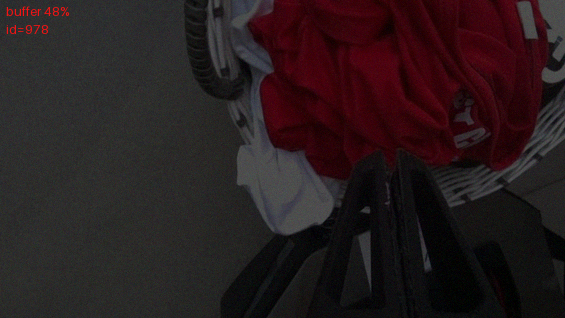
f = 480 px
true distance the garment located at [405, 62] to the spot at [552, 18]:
17.5 centimetres
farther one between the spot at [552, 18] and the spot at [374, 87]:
The spot at [552, 18]
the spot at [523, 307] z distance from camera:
61.1 centimetres
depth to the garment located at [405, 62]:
28.2 centimetres
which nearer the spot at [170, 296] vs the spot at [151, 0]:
The spot at [151, 0]
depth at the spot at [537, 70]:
32.6 centimetres
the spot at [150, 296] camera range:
81.1 centimetres
